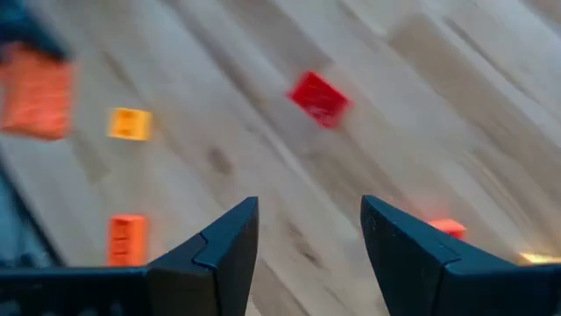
Query: whether pixel (54, 135) is farther from the viewer than the small red block at (319, 96)
(yes/no)
Result: no
Query: Do you think pixel (155, 293) or pixel (140, 117) is closer to the camera?
Result: pixel (155, 293)
Query: distance from camera to pixel (466, 48) in cm? Just the number.
Result: 23.4
